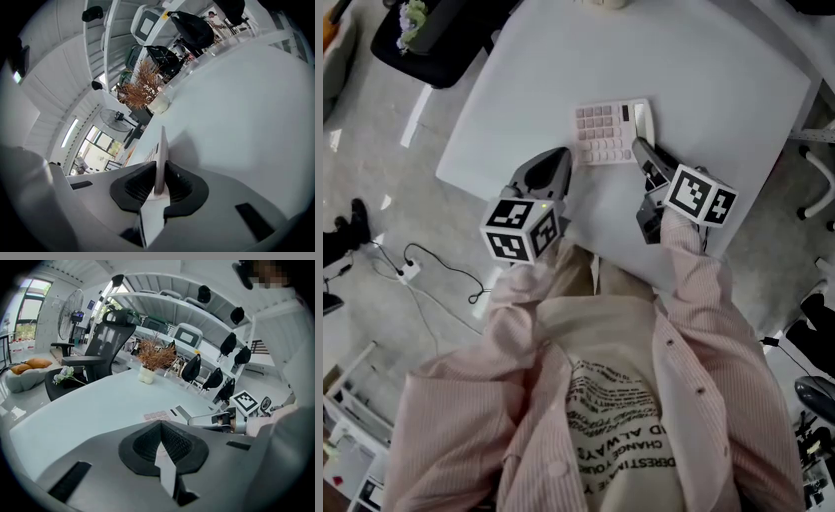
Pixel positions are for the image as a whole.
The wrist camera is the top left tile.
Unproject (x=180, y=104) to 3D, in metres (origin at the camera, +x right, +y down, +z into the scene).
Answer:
(0.076, -0.080, 0.272)

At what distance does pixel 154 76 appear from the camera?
0.984 feet

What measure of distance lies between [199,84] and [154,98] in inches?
7.99

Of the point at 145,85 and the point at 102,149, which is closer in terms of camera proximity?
the point at 145,85

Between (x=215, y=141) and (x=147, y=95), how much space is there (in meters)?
0.32

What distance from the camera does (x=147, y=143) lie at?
301 millimetres

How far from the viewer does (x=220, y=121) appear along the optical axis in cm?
10.3

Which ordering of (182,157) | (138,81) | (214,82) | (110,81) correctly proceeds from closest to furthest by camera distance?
1. (182,157)
2. (214,82)
3. (138,81)
4. (110,81)

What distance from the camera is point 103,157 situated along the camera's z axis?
3304 millimetres

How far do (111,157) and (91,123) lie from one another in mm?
2132

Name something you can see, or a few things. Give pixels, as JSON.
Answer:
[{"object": "calculator", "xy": [161, 147]}]

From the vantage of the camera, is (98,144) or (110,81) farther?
(98,144)

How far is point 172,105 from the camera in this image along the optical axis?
0.33 meters

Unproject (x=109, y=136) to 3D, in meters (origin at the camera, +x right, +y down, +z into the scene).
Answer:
(-2.765, 0.588, 3.549)

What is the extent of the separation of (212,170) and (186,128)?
0.10 meters

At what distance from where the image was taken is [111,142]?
359.7 cm

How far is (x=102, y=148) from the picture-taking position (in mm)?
3369

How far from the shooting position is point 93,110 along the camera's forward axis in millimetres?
3158
